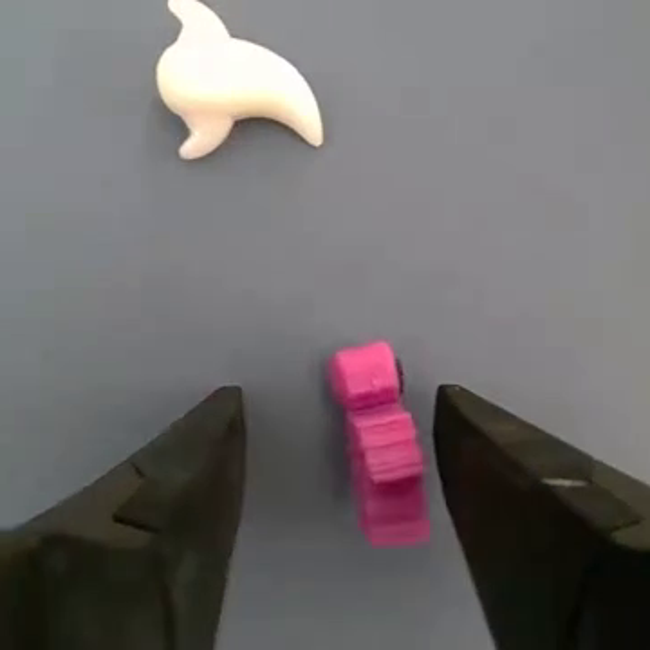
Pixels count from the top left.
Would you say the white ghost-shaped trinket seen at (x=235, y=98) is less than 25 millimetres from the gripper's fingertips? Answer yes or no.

No

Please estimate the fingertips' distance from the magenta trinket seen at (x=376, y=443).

0.012 metres

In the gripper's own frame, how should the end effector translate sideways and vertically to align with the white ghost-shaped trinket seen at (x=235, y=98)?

Left: 0.019 metres / up: 0.056 metres

